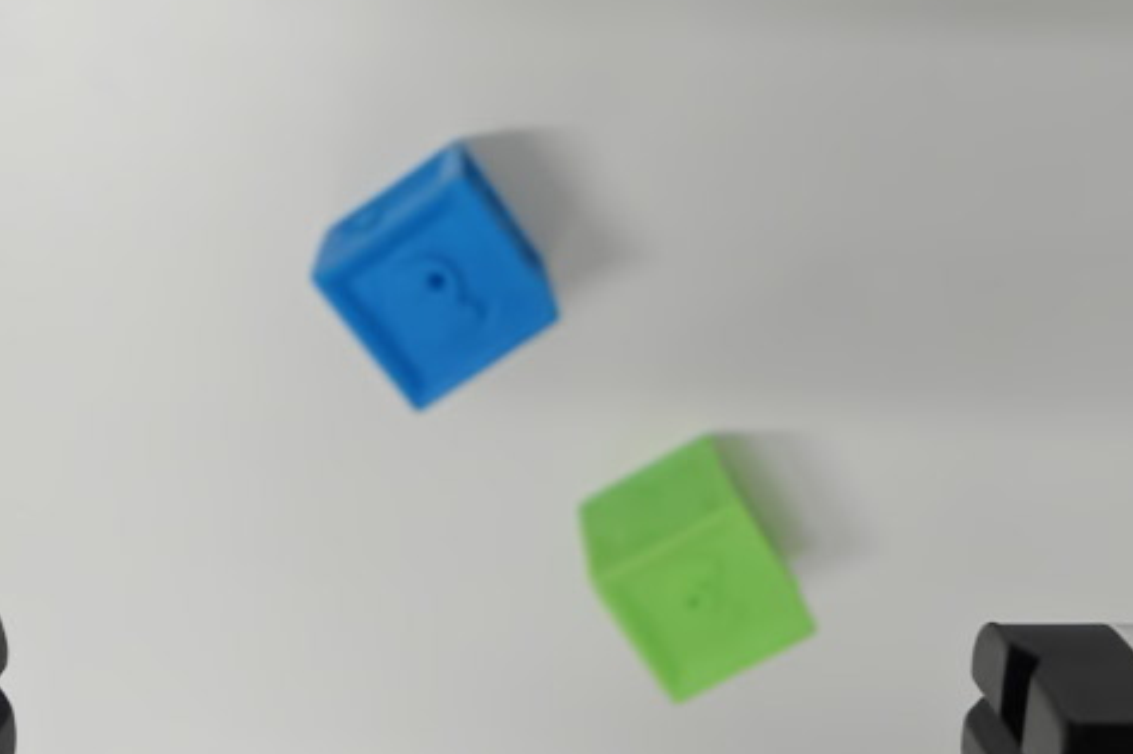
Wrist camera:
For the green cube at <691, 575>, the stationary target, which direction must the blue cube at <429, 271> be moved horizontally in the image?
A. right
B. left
A
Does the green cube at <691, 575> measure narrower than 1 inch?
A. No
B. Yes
A
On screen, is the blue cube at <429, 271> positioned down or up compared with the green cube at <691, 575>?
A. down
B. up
B
